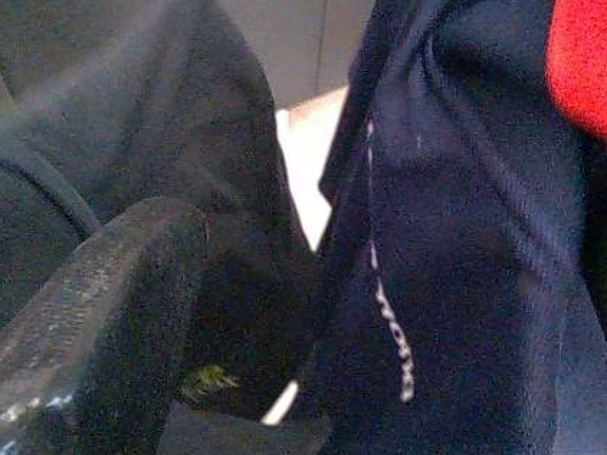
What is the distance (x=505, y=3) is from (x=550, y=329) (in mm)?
49

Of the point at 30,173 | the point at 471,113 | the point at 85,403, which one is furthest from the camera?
the point at 30,173

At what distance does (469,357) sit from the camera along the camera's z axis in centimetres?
9.0

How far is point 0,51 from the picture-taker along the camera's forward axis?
491mm

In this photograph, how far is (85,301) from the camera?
0.226 feet

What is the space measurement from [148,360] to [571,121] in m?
0.066

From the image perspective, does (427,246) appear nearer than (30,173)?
Yes

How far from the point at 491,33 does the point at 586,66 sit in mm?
15

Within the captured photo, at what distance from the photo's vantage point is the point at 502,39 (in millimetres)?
82

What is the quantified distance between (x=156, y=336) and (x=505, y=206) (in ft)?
0.172

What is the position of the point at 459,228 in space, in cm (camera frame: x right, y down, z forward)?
(2.5, 0.0, 9.1)

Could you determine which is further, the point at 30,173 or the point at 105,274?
the point at 30,173

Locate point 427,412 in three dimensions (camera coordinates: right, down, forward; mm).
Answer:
(21, 31, 97)

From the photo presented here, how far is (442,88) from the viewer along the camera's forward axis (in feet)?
0.299

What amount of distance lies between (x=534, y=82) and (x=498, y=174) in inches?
0.56

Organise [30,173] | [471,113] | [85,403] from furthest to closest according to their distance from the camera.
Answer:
[30,173] > [471,113] > [85,403]

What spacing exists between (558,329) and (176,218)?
59mm

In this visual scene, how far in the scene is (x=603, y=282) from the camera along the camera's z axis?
8.7 cm

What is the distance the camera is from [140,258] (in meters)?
0.077

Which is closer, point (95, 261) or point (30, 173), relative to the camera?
point (95, 261)

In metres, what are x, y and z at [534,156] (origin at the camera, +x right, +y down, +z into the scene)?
(0.033, -0.010, 0.081)

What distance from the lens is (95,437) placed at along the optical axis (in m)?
0.066

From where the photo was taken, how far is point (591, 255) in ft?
0.295
